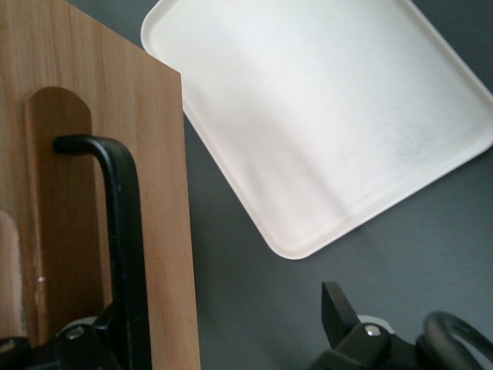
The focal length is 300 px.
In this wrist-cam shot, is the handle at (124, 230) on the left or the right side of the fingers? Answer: left
